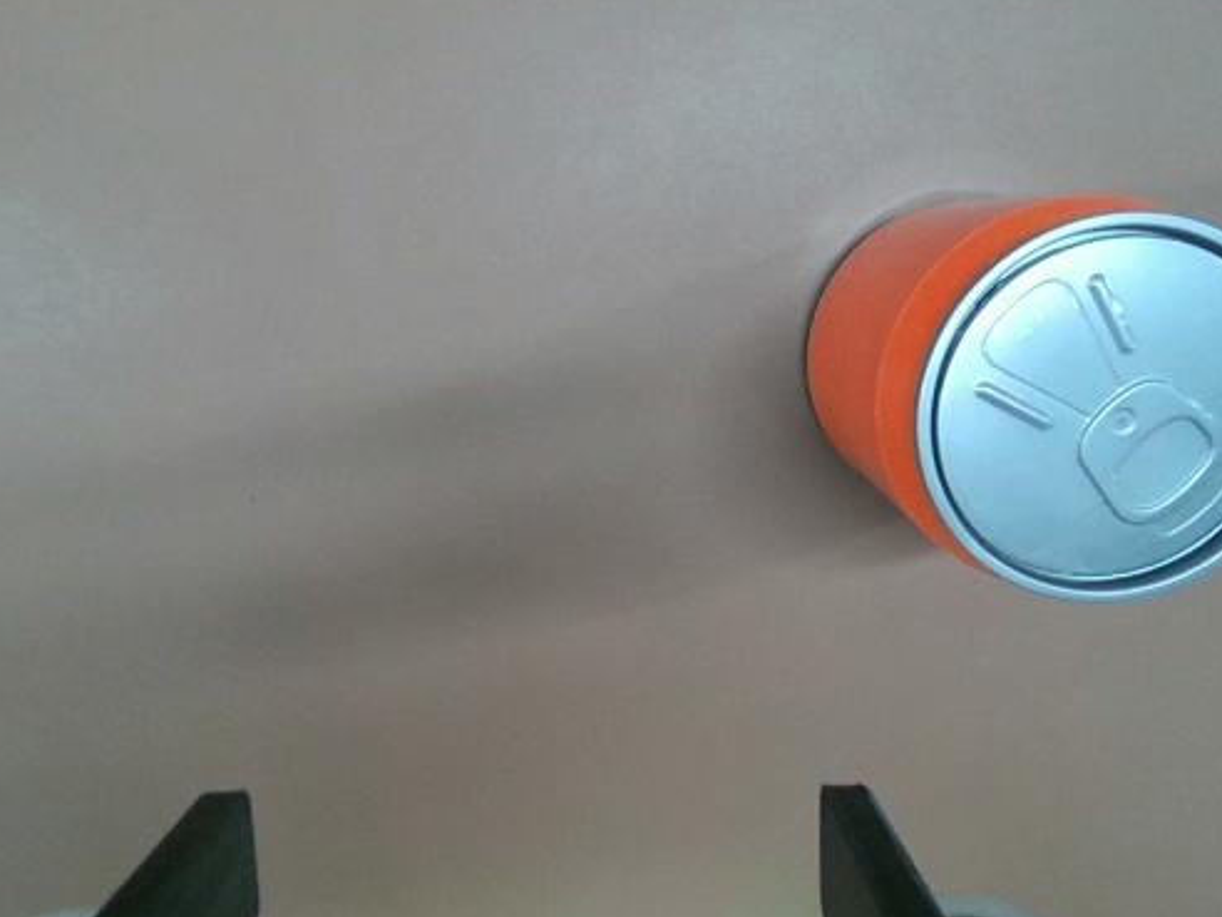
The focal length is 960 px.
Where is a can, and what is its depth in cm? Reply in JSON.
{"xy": [1074, 378], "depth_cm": 39.3}
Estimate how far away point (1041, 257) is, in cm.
38.5
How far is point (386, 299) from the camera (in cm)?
59.6
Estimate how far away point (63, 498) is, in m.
0.632
